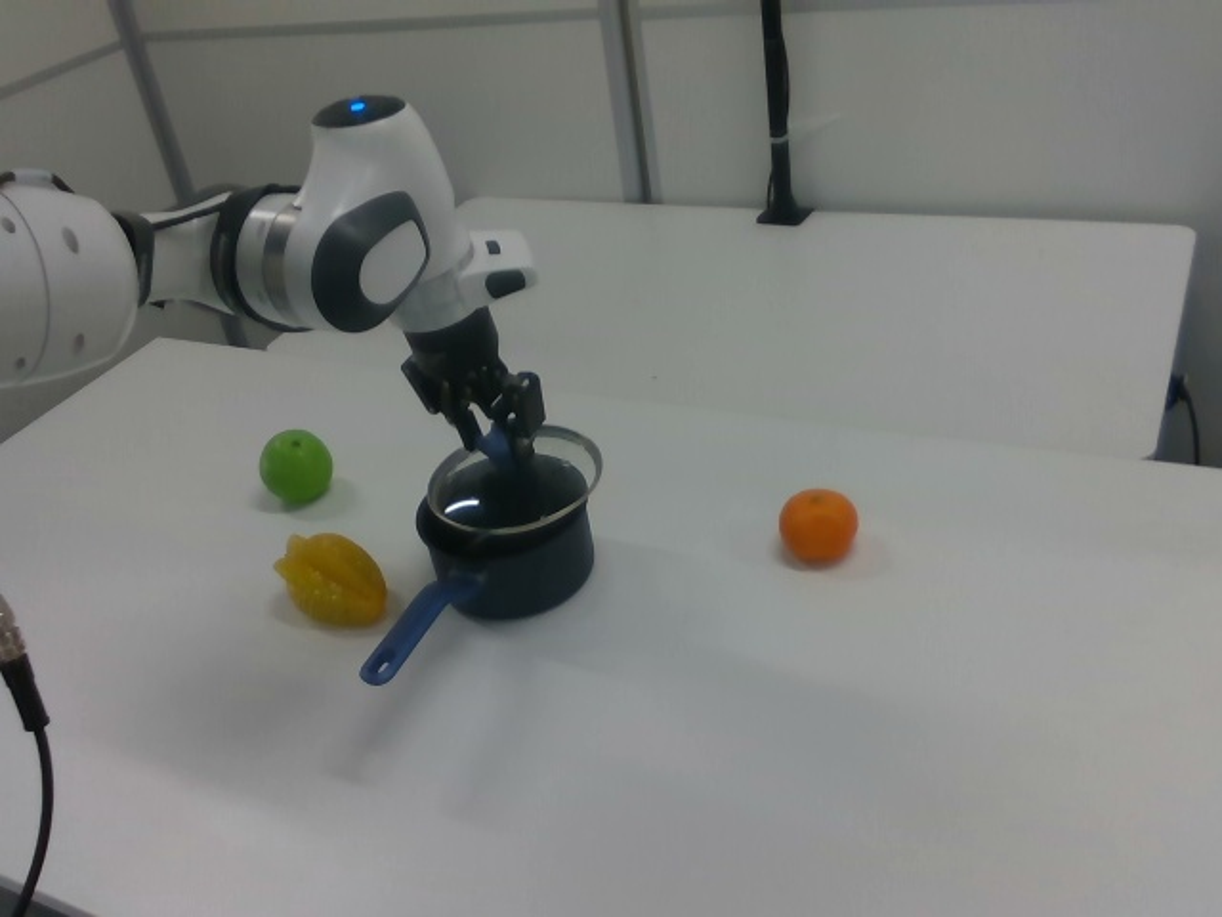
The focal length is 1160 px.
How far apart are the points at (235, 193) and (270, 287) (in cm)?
9.4
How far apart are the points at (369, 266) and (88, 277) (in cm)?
22.5
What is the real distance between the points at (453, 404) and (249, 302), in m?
0.243
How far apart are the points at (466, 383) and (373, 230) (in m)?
0.218
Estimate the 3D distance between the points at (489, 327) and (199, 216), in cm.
24.8
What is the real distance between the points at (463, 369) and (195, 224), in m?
0.242
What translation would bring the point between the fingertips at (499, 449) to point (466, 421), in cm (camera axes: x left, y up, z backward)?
3.0, 2.7, 0.6
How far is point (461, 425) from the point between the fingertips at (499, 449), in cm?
4.3
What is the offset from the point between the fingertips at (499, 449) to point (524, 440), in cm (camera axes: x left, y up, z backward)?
-2.7, 0.8, 4.2
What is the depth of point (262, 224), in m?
0.824
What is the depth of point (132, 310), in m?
0.658
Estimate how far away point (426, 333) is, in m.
0.957
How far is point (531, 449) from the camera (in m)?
1.063
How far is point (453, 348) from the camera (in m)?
0.959
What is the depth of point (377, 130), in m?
0.826
